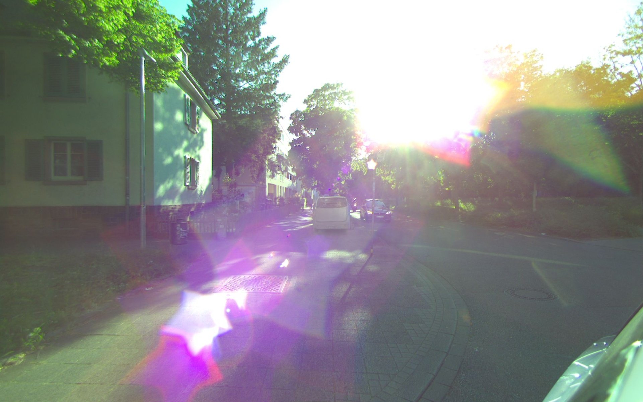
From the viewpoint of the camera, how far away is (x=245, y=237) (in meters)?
12.1

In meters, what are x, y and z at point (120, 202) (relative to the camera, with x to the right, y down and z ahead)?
(-6.92, 0.19, 11.67)

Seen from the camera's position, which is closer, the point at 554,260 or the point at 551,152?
the point at 554,260

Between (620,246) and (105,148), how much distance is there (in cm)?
1727

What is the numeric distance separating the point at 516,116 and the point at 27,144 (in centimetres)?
2049

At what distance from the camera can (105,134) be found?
11.6m

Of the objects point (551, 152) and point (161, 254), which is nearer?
point (161, 254)

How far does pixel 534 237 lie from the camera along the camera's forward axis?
42.2 feet

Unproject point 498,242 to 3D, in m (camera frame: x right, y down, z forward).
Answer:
(6.10, 1.46, 11.22)

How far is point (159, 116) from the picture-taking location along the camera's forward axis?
12.5 m

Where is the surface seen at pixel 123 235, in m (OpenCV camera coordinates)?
(-6.78, 1.29, 11.60)

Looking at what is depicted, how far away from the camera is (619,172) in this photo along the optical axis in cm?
3374

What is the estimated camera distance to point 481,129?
2283cm

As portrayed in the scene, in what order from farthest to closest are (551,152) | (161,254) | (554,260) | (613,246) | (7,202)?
1. (551,152)
2. (7,202)
3. (613,246)
4. (554,260)
5. (161,254)

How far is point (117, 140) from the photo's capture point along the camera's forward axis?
458 inches

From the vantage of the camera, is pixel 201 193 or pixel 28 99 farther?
pixel 201 193

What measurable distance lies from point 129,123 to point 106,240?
3.92m

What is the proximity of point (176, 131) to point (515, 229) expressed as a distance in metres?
16.3

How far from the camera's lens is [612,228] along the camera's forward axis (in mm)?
12550

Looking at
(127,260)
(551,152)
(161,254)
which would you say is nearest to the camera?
(127,260)

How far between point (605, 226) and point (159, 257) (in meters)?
15.2

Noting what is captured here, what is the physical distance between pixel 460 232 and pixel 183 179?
12826 mm

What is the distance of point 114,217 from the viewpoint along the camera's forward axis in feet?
38.0
